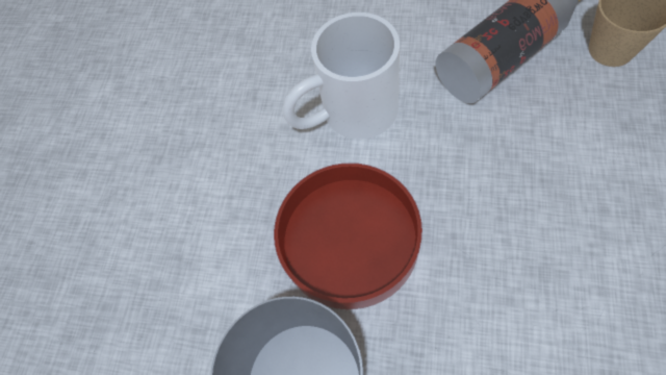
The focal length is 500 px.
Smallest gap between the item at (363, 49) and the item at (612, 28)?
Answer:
7 inches
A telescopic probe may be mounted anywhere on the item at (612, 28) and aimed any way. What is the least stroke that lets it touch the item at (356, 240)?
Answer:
9 inches
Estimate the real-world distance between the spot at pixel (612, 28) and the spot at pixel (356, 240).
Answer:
11 inches
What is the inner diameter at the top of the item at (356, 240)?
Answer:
4 inches
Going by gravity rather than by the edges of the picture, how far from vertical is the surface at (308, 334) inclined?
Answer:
90 deg
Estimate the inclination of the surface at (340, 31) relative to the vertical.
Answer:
0 deg
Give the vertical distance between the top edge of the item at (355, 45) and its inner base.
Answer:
3 inches
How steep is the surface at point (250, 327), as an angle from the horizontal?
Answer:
88 deg
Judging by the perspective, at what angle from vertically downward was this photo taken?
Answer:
27 deg
